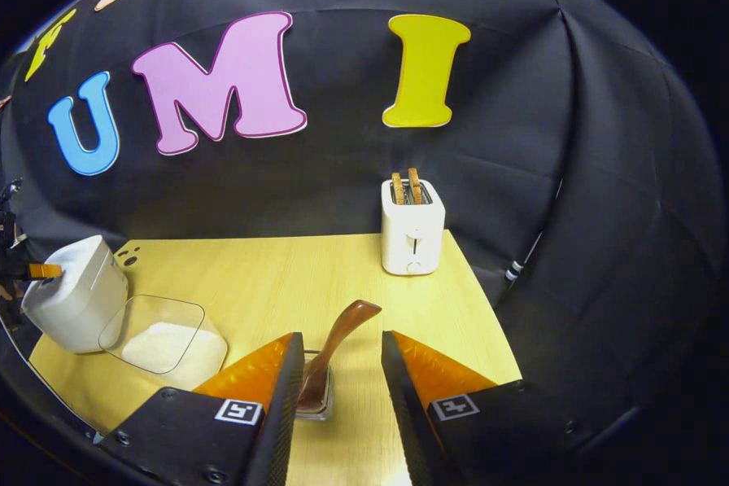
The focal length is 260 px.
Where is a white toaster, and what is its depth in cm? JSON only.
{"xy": [411, 228], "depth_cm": 46.3}
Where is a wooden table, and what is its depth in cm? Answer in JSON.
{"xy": [265, 285], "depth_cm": 55.3}
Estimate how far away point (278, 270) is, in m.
0.598
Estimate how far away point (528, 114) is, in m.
0.399
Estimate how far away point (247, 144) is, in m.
0.512
